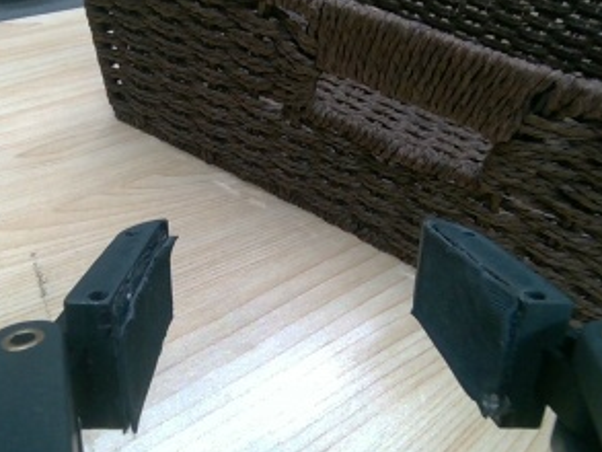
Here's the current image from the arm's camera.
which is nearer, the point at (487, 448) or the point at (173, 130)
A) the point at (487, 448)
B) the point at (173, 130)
A

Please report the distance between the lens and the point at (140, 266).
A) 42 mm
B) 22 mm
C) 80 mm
C

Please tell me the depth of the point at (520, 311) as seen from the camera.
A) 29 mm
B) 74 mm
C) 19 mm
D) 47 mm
B

